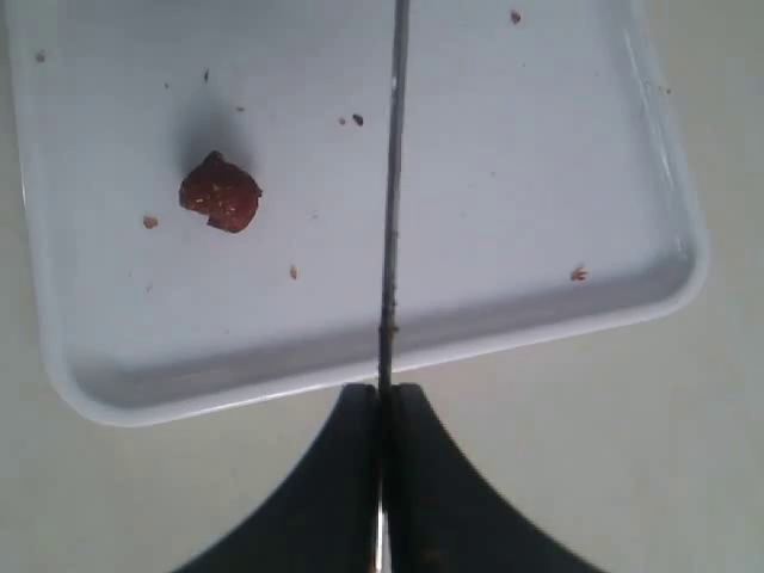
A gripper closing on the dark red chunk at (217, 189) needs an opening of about 2.6cm.
